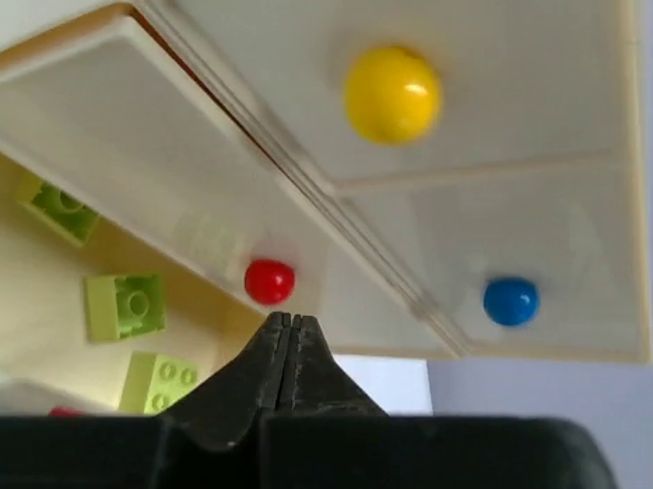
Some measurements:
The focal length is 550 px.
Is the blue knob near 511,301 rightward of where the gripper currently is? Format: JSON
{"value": true}

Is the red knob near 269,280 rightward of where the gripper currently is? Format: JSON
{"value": false}

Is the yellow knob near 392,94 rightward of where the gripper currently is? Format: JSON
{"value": true}

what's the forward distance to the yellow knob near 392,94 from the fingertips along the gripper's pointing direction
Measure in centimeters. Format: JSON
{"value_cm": 0.9}

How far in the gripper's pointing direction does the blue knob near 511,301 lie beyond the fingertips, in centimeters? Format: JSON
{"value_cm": 2.9}

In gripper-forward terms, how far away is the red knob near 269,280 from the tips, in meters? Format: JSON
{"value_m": 0.042}

